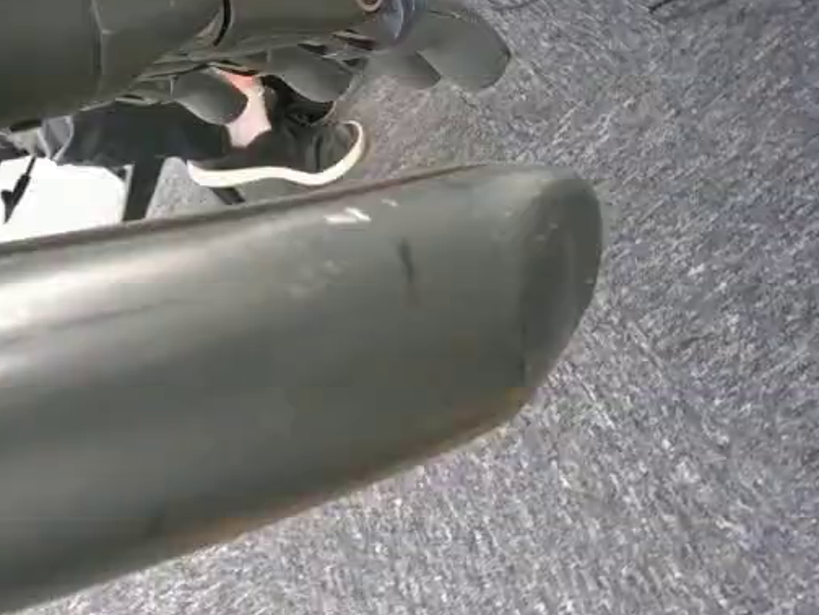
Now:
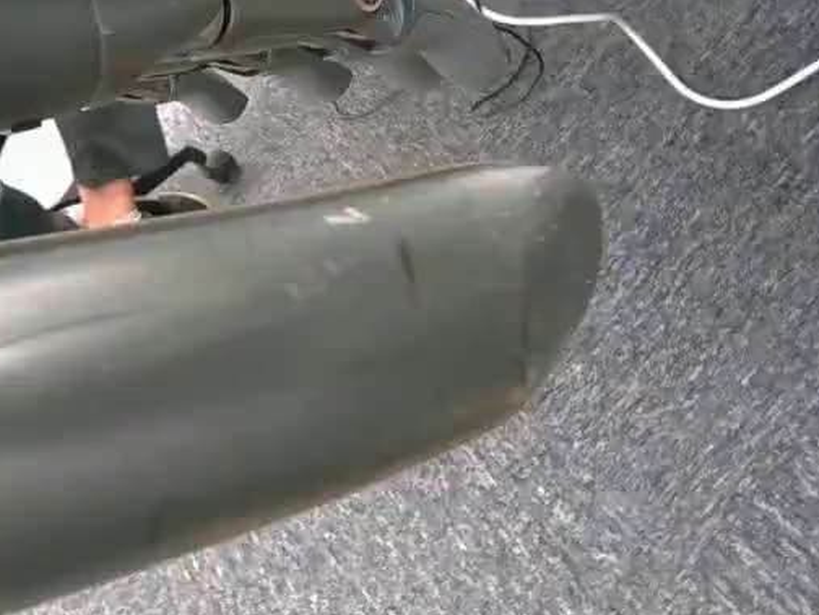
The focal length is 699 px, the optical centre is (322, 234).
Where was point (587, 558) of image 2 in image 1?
[709, 524]
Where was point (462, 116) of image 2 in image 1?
[634, 17]
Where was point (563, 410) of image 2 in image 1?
[706, 362]
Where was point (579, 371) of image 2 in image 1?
[734, 323]
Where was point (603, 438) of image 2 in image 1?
[751, 401]
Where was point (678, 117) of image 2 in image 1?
out of view
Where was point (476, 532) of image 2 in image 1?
[584, 472]
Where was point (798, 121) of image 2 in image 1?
out of view
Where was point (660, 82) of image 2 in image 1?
out of view
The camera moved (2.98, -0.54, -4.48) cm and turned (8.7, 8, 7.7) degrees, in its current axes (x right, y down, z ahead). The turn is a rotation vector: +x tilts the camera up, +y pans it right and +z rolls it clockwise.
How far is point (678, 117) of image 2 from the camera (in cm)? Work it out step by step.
In image 1: out of view, so can't triangulate
Estimated depth ≈ 67.1 cm
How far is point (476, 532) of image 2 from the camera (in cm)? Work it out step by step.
In image 1: (584, 472)
Lens distortion: small
With the camera's turn undone = (584, 472) rotated by (-8.7, -8, -7.7) degrees = (527, 551)
Disparity in x = 527 - 476 = 51 px
Pixels from centre = 527 - 322 = 205 px
Depth = (focal length × move right - pixels from centre × move ahead) / disparity = (699 × 2.98 - 205 × (-4.48)) / 51 = (2083.02 - (-918.4)) / 51 = 3001.42 / 51 = 58.9 cm
